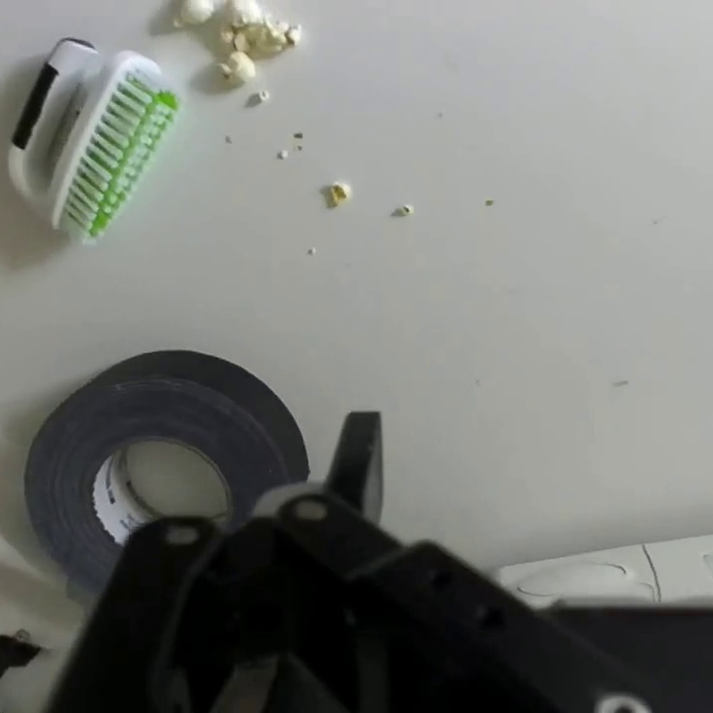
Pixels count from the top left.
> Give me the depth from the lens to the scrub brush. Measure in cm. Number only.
37.1
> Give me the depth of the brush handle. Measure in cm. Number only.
38.8
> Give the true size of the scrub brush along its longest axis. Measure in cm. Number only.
10.2
